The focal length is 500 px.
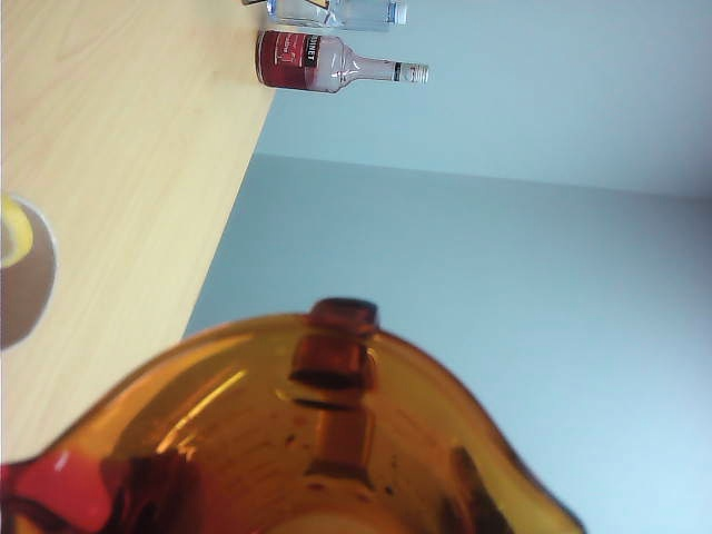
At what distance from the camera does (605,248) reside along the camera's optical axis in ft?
6.633

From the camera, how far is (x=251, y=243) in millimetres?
2097

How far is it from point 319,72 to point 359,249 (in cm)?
126.9

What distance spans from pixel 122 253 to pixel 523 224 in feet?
6.104

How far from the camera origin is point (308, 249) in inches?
81.50

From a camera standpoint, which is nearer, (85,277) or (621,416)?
(85,277)

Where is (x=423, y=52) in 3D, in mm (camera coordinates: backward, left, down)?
(-1873, -224, -784)

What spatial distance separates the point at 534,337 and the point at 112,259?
1599mm

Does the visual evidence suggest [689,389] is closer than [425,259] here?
Yes

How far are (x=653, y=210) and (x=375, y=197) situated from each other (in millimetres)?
1169

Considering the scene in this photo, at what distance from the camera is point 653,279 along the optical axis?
192.5 cm

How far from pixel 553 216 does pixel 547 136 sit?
33.0 centimetres

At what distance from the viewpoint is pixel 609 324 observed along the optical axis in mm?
1828

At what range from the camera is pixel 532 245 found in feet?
6.727

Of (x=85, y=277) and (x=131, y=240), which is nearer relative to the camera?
(x=85, y=277)

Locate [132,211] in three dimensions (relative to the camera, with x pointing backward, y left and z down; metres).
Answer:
(-0.511, 0.231, -0.054)

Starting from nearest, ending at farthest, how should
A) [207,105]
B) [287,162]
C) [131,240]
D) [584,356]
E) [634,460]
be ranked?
[131,240] → [207,105] → [634,460] → [584,356] → [287,162]

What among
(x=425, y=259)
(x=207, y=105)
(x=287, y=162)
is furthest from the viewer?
(x=287, y=162)

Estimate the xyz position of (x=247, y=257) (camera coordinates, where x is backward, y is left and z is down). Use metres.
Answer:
(-2.055, 0.467, -0.032)

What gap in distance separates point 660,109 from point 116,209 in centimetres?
201.2

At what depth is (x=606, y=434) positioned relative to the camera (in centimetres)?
161.4

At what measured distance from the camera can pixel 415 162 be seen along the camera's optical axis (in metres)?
2.291

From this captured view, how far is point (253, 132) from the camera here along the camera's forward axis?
2.836 ft
